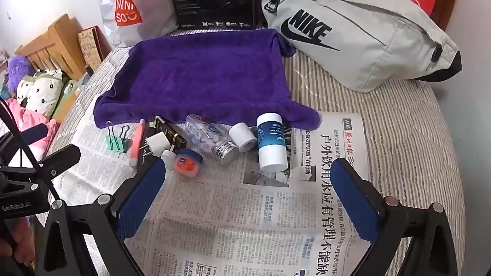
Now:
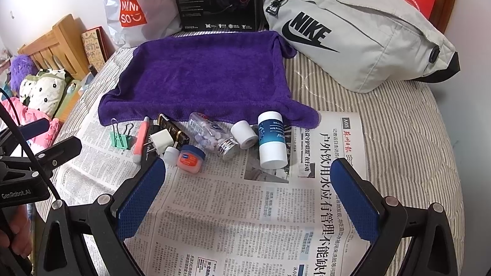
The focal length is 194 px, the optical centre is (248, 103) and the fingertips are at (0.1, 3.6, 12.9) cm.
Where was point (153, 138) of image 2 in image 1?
[149, 141]
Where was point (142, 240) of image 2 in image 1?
[140, 246]
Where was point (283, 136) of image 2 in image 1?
[282, 138]
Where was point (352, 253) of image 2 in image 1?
[353, 256]
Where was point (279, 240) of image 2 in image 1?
[279, 246]
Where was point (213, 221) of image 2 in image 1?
[212, 227]
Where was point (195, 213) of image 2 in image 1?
[193, 219]
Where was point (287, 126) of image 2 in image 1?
[287, 128]
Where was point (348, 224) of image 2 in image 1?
[350, 228]
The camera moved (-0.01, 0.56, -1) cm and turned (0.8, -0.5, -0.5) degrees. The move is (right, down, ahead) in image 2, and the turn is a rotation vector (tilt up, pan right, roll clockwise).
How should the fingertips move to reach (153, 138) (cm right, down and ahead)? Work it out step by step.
Match in image 1: (149, 141)
Lens distortion: too large to triangulate
Depth ~ 25.5 cm
Right of the camera ~ -13.7 cm
Down from the camera ~ 5.1 cm
From the fingertips = (right, down, depth) - fingertips = (-13.7, 5.1, 25.5) - (0.1, 3.6, 12.9) = (-13.8, 1.5, 12.6) cm
Would closing now pinch that exact spot? no
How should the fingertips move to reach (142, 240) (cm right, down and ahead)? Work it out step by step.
Match in image 1: (140, 246)
Lens distortion: too large to triangulate
Depth ~ 17.7 cm
Right of the camera ~ -13.7 cm
Down from the camera ~ 17.8 cm
From the fingertips = (right, down, depth) - fingertips = (-13.7, 17.8, 17.7) - (0.1, 3.6, 12.9) = (-13.8, 14.2, 4.8) cm
Would closing now pinch that exact spot? no
